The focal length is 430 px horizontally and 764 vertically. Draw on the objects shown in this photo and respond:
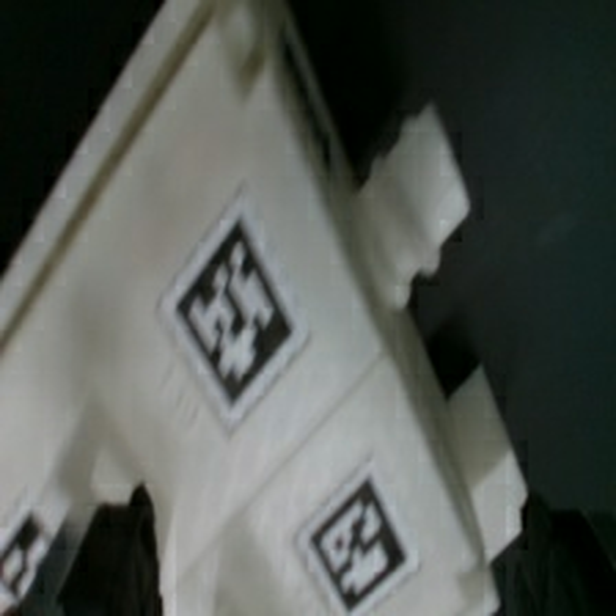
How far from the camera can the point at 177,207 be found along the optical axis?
3.83 inches

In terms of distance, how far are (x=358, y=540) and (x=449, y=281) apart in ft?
0.223

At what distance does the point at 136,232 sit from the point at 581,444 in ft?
0.588

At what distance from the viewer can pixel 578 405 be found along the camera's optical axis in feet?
0.581

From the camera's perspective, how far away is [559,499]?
0.190 metres

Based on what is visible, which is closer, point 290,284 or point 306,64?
point 290,284

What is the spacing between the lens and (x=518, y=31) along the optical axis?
13.9 cm

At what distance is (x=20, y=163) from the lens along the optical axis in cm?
14.5

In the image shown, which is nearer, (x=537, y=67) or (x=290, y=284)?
(x=290, y=284)

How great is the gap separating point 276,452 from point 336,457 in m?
0.016

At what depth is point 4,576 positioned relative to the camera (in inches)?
4.92

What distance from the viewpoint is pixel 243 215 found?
0.322 feet

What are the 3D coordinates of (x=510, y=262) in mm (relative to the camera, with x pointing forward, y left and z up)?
(160, -73, 8)

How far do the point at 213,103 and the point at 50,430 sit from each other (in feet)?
0.217

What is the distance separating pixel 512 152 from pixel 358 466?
84 mm

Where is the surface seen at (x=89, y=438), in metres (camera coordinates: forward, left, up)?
(0.113, 0.058, -0.020)

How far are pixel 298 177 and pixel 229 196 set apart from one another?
0.051 feet

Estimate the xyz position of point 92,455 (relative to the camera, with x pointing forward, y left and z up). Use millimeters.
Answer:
(114, 58, -22)

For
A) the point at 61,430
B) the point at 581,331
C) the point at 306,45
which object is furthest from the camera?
the point at 581,331

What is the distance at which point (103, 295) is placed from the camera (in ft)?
0.337

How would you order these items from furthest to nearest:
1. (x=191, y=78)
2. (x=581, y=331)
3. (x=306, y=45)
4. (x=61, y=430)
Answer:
(x=581, y=331) > (x=306, y=45) > (x=61, y=430) > (x=191, y=78)

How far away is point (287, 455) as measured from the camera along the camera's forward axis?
0.116 metres

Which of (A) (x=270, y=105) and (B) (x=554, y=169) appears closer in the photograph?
(A) (x=270, y=105)
